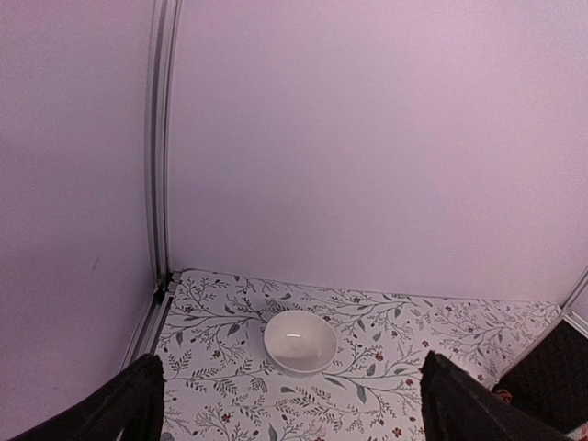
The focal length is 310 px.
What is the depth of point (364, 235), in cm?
58.9
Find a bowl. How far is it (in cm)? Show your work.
Pixel: (299, 337)
Edge pixels: (270, 357), (331, 326)
Size in pixels = √((331 - 270)² + (357 - 326)²) = 68 px
Actual size ≈ 11.0 cm
Distance from the camera = focal length · actual size / size in pixels = 310 · 11.0 / 68 = 50.1 cm
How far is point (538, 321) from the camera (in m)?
0.652
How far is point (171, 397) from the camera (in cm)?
38.4
